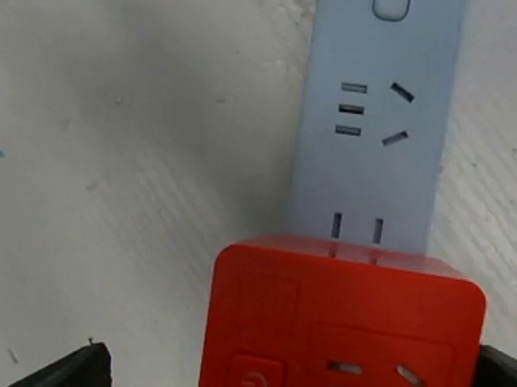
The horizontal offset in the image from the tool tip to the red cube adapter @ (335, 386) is 1.1 centimeters right.
